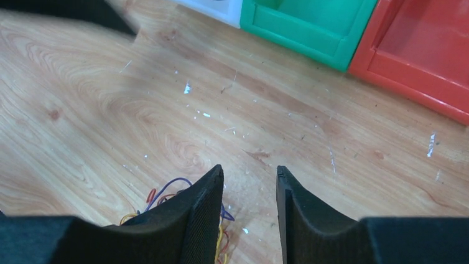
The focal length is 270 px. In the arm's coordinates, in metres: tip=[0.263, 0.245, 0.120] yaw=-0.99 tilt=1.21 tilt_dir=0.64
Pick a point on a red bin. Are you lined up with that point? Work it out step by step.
Red bin: at (442, 51)
Where the gripper would land if lowered vertically: (274, 197)
Gap right in the image ≈ 0.171 m
Gap up in the image ≈ 0.137 m
Image right, in the arm's axes = (cos(yaw), sin(yaw)) = (cos(-0.99), sin(-0.99)) = (0.549, -0.836)
Image up, in the arm's axes = (-sin(yaw), cos(yaw)) = (0.836, 0.549)
Move = gap right × image right + gap up × image up = 0.171 × (0.549, -0.836) + 0.137 × (0.836, 0.549) = (0.208, -0.068) m
New position = tip + move = (0.263, 0.245) + (0.208, -0.068) = (0.471, 0.177) m
Length of the move = √(0.208² + (-0.068)²) = 0.219 m
Lined up (within 0.02 m)? 0.219 ≥ 0.02, so no
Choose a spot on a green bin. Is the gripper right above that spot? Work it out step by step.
Green bin: at (312, 12)
Where the gripper would land if lowered vertically: (274, 197)
Gap right in the image ≈ 0.048 m
Gap up in the image ≈ 0.203 m
Image right, in the arm's axes = (cos(yaw), sin(yaw)) = (cos(-0.99), sin(-0.99)) = (0.549, -0.836)
Image up, in the arm's axes = (-sin(yaw), cos(yaw)) = (0.836, 0.549)
Move = gap right × image right + gap up × image up = 0.048 × (0.549, -0.836) + 0.203 × (0.836, 0.549) = (0.196, 0.071) m
New position = tip + move = (0.263, 0.245) + (0.196, 0.071) = (0.459, 0.316) m
Length of the move = √(0.196² + 0.071²) = 0.208 m
Lined up (within 0.02 m)? 0.208 ≥ 0.02, so no
